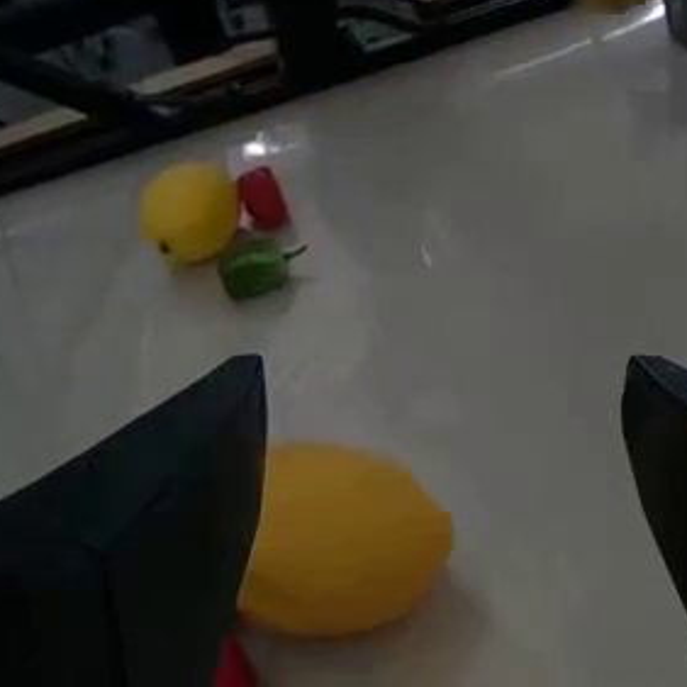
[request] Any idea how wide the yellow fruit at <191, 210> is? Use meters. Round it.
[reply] about 0.05 meters
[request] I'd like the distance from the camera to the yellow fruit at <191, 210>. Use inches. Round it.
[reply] about 17 inches
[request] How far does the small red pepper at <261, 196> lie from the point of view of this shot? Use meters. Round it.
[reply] about 0.44 meters
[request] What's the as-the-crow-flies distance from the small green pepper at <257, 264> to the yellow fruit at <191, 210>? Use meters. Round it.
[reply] about 0.06 meters
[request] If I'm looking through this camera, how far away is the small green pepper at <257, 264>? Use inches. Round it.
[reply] about 15 inches
